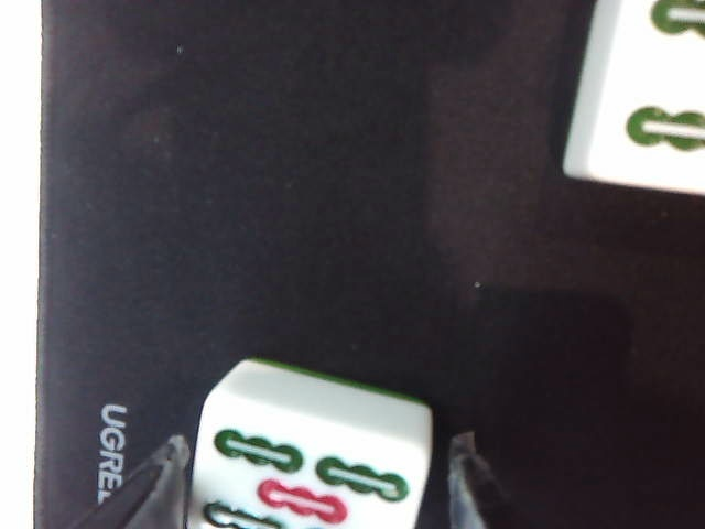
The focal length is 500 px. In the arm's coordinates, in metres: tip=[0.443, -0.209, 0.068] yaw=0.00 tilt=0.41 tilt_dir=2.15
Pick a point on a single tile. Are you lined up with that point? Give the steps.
Single tile: pixel (314, 456)
Spot straight below the gripper: (313, 466)
Error right in the image ≈ 0.001 m
Error up in the image ≈ 0.003 m
Image right, in the arm's axes = (cos(yaw), sin(yaw)) = (cos(0.00), sin(0.00)) = (1.000, 0.000)
Image up, in the arm's axes = (-sin(yaw), cos(yaw)) = (0.000, 1.000)
Move = error right * image right + error up * image up = 0.001 * (1.000, 0.000) + 0.003 * (0.000, 1.000) = (0.001, 0.003) m
Goal = tip + move = (0.443, -0.209) + (0.001, 0.003) = (0.444, -0.206) m
Distance to move = sqrt(0.001^2 + 0.003^2) = 0.003 m
Lined up (within 0.02 m)? 0.003 < 0.02, so yes
